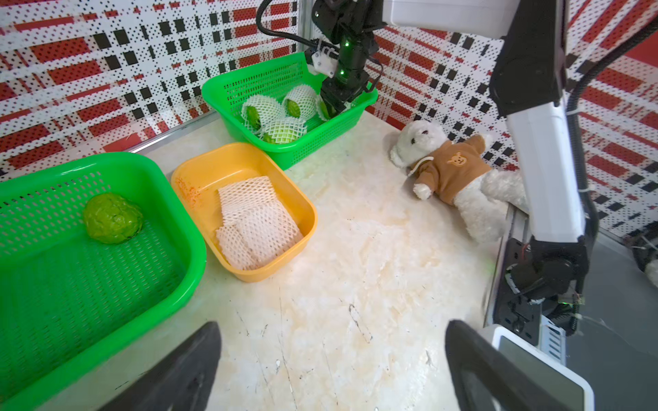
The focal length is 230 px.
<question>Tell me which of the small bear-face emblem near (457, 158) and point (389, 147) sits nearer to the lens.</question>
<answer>The small bear-face emblem near (457, 158), I think.</answer>
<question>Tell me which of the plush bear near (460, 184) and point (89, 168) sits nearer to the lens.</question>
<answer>Point (89, 168), I think.</answer>
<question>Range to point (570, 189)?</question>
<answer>Its depth is about 30.3 cm.</answer>
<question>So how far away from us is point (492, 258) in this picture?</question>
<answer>Depth: 47.9 cm.</answer>
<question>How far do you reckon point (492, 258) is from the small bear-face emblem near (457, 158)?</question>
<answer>Estimated: 20.8 cm.</answer>
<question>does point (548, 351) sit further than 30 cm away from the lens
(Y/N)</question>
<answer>Y.</answer>
